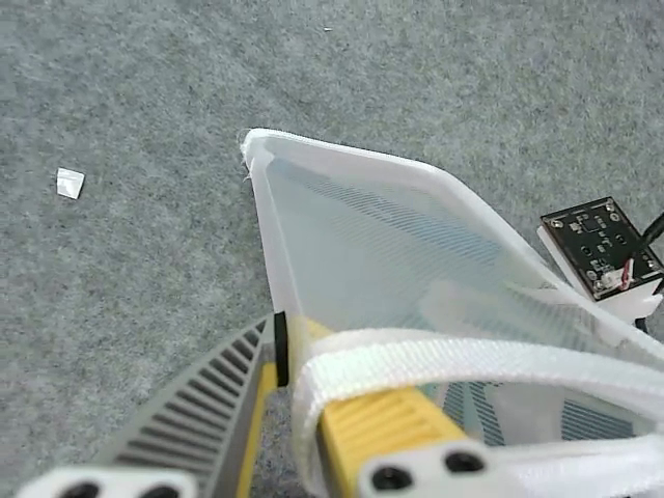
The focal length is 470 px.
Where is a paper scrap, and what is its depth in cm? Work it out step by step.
Location: (71, 183)
Edges: (65, 196), (72, 170)
Span in the image = sqrt((72 - 65)^2 + (196 - 170)^2) = 27 px
Real span: about 1.4 cm
Distance from the camera = focal length * real span / span in the image = 470 * 1.4 / 27 = 24.4 cm
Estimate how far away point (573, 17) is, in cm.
32.6
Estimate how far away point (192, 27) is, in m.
0.27
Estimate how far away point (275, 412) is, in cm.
26.9
